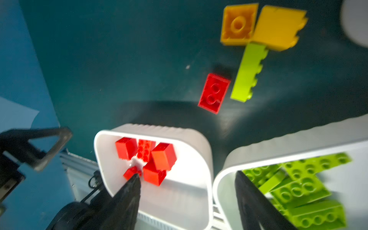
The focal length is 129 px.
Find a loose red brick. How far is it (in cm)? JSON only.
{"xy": [213, 93], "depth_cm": 18.8}
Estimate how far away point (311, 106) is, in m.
0.163
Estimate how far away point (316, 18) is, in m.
0.142
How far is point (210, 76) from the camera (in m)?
0.183
